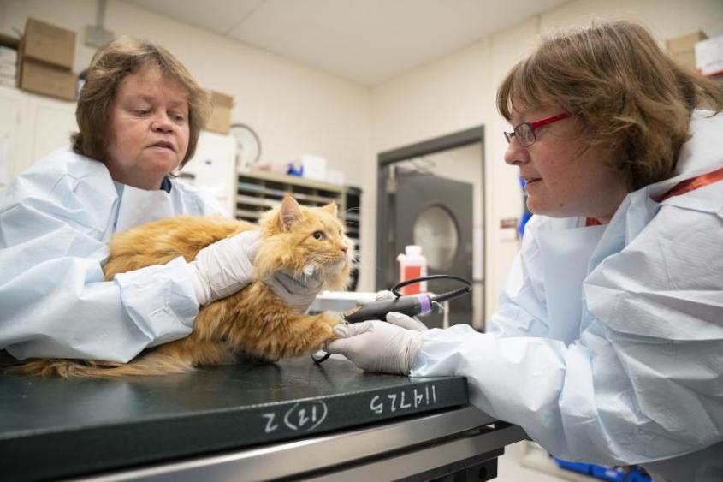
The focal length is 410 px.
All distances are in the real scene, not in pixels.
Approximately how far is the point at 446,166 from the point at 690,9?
8.94ft

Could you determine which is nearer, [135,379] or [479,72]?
[135,379]

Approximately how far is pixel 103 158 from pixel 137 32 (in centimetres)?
273

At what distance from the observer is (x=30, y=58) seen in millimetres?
2480

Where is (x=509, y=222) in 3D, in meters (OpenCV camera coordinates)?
(1.21, -0.15, 3.38)

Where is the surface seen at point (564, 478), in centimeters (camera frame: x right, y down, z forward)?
(122, 142, 248)

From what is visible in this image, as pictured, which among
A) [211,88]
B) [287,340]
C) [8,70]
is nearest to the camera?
[287,340]

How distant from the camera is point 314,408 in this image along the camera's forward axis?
55cm

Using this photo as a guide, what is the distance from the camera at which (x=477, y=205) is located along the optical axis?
439 cm

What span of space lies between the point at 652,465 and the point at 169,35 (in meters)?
4.04

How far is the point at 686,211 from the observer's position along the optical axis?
0.73 meters

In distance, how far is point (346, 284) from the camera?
112 centimetres

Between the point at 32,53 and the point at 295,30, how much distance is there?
1.97m

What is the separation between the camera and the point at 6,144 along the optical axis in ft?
8.02

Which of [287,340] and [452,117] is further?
[452,117]

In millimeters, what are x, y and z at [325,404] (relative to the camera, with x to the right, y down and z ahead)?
(-49, 224, 564)

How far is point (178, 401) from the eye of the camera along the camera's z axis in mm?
535

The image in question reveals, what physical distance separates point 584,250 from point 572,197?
14 centimetres

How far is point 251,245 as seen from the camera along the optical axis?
0.94 meters

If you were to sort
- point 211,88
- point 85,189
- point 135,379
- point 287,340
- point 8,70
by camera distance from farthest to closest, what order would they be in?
1. point 211,88
2. point 8,70
3. point 85,189
4. point 287,340
5. point 135,379

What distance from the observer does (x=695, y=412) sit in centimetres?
67

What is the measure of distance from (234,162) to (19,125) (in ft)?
4.32
